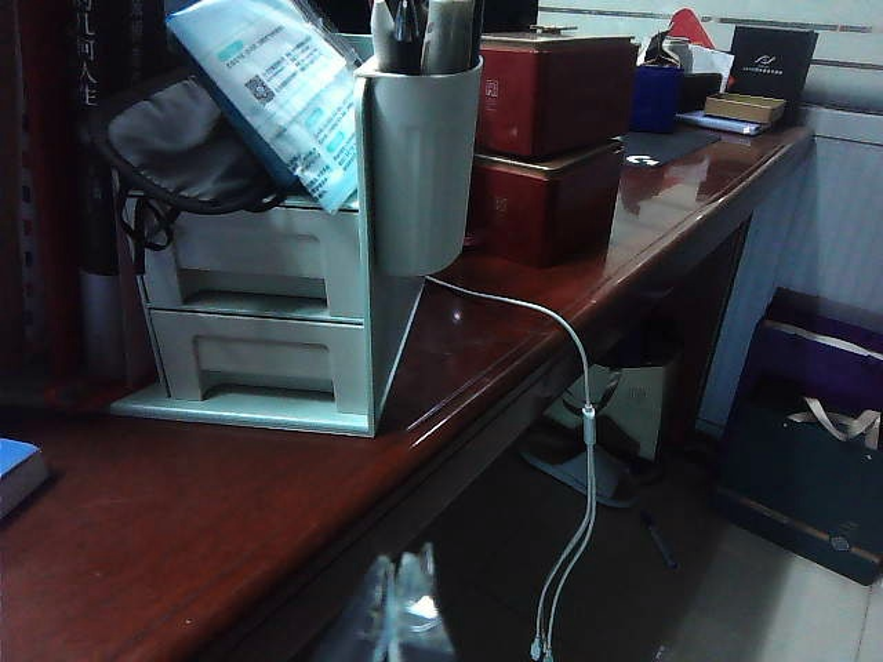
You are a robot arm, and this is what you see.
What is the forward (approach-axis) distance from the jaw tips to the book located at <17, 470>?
5.9 in

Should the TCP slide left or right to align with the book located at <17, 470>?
left

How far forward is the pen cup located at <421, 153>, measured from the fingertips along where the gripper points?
8.9 in

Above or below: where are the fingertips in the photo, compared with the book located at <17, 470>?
below

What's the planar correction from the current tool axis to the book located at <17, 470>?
left: 7.7 in, down: 5.1 in

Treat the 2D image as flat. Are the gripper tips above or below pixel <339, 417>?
below

